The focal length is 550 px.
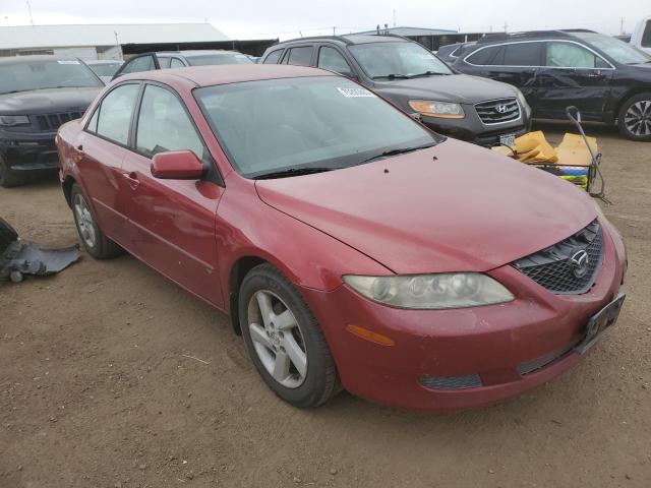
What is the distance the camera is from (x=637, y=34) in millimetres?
10898

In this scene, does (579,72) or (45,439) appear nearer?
(45,439)

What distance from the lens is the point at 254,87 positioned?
336cm

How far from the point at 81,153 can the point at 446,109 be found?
4051mm

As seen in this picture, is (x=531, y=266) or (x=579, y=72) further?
(x=579, y=72)

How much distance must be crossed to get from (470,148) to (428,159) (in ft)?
1.48

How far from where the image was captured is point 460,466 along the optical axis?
2.30 metres

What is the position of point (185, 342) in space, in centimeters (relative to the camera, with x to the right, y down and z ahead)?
(-86, 60, 338)

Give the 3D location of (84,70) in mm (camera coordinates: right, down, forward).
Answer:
(-3758, -2709, 8602)

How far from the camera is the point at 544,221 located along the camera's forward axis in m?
2.43

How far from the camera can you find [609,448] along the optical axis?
232 cm

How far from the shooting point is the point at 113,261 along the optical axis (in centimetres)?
472

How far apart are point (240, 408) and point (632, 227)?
3.76 m

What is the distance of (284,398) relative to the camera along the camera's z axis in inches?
107

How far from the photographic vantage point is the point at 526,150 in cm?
482

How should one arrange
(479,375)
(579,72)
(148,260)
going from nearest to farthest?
(479,375) → (148,260) → (579,72)

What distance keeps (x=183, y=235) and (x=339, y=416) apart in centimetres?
134

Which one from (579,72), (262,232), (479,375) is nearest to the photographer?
(479,375)

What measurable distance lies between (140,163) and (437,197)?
1979mm

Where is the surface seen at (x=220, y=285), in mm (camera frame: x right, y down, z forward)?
(-566, 222, 2961)

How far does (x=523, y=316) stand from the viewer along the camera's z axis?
6.91 feet

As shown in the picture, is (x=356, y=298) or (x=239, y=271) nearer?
(x=356, y=298)

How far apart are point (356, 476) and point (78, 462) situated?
1.25 meters
